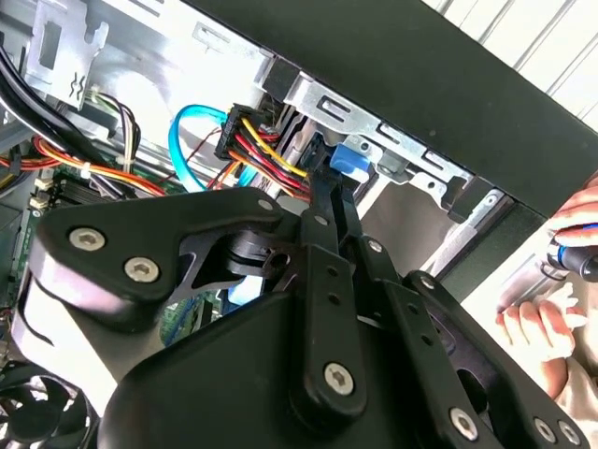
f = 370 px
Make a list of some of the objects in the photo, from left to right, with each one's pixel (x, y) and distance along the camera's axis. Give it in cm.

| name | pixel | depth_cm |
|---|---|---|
| black cooling fan | [39, 411] | 32.6 |
| orange wire | [41, 145] | 21.5 |
| black cable | [82, 148] | 21.4 |
| black cable | [109, 189] | 24.1 |
| blue plastic connector | [344, 159] | 15.2 |

